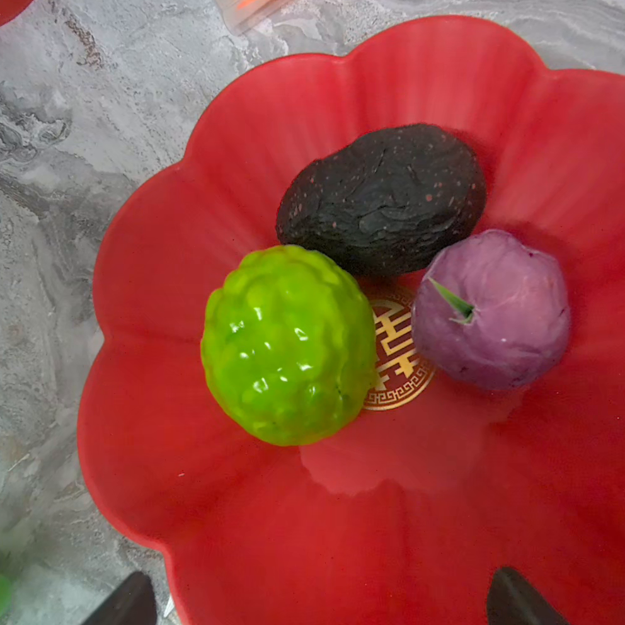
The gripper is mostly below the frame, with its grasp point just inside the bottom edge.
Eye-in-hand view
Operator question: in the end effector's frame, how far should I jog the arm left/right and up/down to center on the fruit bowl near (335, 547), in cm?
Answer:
0.4 cm right and 5.3 cm down
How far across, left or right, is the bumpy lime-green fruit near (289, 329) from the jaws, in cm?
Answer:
1.3 cm left
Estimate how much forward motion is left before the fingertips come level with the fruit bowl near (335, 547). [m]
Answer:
0.057 m
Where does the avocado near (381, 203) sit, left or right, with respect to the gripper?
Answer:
right
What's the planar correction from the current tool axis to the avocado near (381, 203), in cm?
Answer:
2.2 cm right and 6.3 cm up
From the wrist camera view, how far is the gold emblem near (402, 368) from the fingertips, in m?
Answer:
0.122 m
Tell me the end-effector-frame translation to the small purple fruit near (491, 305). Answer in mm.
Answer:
57 mm right, 37 mm up and 76 mm forward
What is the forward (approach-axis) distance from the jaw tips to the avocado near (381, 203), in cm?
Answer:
11.6 cm
